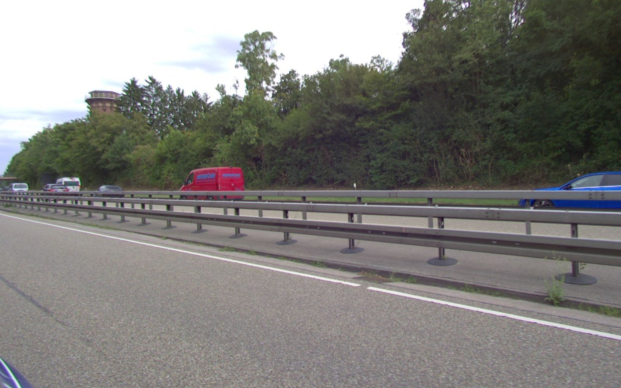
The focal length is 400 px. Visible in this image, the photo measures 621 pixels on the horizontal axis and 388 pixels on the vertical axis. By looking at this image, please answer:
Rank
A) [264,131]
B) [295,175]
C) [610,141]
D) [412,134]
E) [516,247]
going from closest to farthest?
[516,247] < [610,141] < [412,134] < [295,175] < [264,131]

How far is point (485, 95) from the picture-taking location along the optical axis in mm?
23842

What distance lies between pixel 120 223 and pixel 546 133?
70.7 ft

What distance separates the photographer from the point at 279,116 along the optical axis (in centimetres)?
4500

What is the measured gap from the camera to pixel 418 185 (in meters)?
25.8

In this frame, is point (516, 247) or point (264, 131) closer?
point (516, 247)

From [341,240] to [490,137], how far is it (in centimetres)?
1953

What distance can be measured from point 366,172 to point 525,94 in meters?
11.4

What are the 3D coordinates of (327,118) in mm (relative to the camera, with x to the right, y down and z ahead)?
(1350, -5813, 31361)

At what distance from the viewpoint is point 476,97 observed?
25.3 m

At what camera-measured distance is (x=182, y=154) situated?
48287 millimetres

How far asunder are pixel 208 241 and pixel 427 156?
1768cm

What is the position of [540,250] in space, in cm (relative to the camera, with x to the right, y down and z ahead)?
(317, 76, 537)

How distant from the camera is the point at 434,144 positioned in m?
24.4

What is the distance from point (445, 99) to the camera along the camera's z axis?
24.9 metres

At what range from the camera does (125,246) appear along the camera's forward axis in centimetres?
1060

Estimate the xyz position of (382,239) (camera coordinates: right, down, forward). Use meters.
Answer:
(1.30, 0.79, 7.11)

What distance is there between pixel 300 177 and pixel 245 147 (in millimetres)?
8811

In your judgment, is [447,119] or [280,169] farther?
[280,169]

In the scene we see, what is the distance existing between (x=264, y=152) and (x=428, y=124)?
1857cm

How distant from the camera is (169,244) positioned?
10.6 metres

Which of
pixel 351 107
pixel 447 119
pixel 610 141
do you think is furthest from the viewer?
pixel 351 107

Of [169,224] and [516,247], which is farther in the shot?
[169,224]
